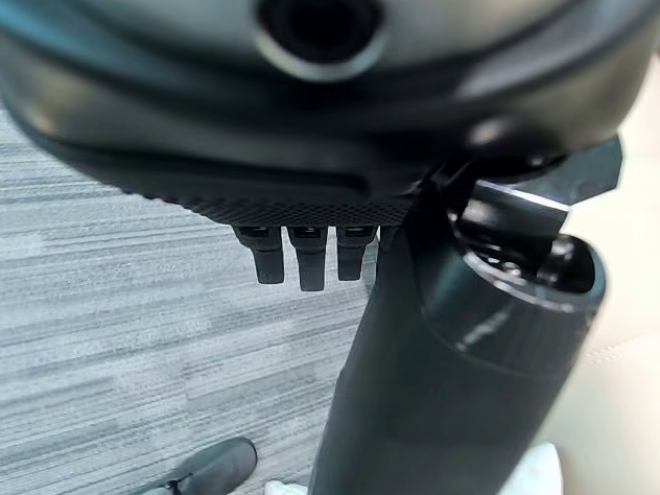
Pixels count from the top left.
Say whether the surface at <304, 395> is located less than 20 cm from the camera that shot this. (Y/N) N
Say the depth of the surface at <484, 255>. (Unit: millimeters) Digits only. 60
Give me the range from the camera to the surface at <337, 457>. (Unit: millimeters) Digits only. 88
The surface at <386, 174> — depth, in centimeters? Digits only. 6.2
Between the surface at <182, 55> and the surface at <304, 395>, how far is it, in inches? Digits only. 22.6
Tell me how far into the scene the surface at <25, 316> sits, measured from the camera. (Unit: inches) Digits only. 19.2
